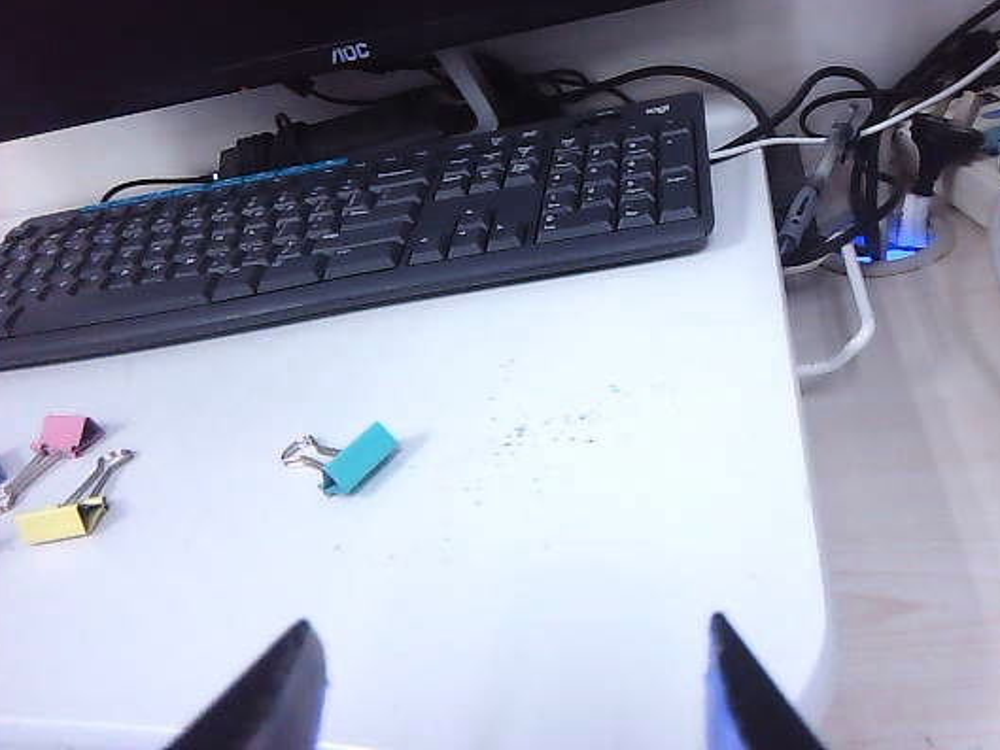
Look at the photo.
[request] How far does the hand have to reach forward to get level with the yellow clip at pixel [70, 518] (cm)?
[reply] 15.4cm
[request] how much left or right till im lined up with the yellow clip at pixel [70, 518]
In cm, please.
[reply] Left by 18.3cm
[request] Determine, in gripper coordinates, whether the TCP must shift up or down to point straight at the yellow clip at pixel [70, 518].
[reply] Down
